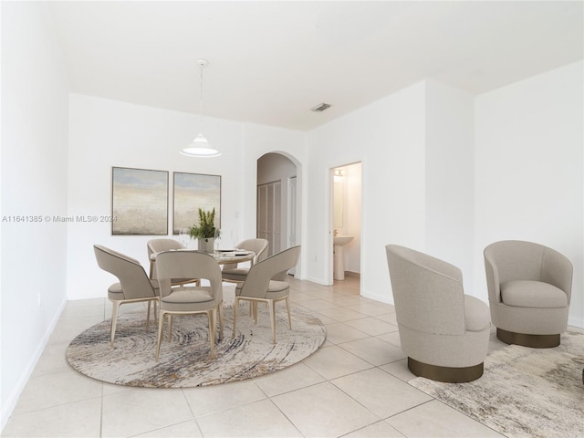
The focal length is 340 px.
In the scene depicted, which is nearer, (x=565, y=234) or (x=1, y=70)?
(x=1, y=70)

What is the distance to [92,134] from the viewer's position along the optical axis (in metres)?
4.95

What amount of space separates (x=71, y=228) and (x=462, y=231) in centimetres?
538

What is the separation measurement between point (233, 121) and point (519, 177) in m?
4.41

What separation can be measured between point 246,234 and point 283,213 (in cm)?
155

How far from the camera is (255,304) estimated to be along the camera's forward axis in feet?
11.9

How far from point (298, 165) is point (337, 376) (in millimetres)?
4770

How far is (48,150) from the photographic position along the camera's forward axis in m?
3.30

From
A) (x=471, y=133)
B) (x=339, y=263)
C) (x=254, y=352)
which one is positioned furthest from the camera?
(x=339, y=263)

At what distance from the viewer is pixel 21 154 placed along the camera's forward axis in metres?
2.28

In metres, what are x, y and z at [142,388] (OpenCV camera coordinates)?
(-0.98, 1.12, 2.27)

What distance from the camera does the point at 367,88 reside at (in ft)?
15.0

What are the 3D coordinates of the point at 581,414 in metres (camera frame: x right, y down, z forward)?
(1.67, 1.13, 1.98)

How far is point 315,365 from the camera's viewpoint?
2.66 m

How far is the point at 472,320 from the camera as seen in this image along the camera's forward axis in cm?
234

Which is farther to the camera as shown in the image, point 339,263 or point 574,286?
point 339,263

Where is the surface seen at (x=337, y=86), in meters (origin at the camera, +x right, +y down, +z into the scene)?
(0.59, -1.74, 4.50)

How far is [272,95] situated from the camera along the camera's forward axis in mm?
4809

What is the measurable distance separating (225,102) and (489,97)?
3674mm

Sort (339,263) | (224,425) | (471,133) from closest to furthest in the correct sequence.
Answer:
(224,425)
(471,133)
(339,263)

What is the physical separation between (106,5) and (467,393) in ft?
13.2

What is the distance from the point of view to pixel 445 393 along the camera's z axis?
2.21m

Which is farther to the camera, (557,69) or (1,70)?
(557,69)
